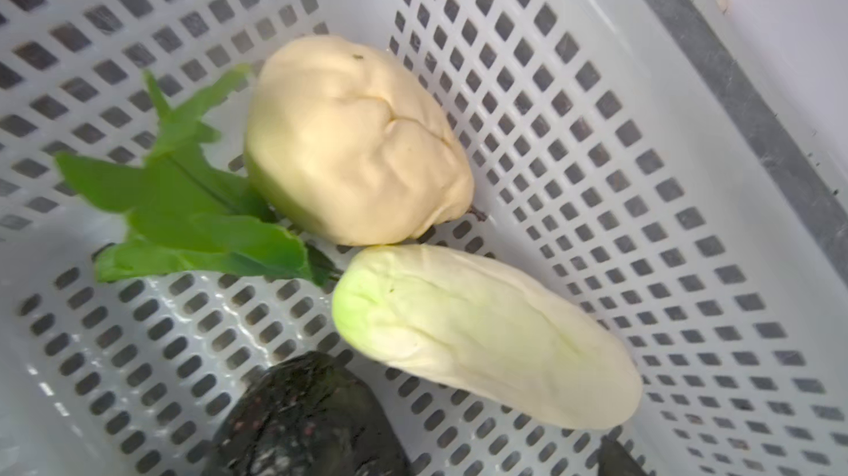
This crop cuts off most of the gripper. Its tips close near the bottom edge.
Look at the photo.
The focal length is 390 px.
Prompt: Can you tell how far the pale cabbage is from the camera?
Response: ~14.7 cm

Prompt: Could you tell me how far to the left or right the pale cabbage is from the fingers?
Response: right 0.8 cm

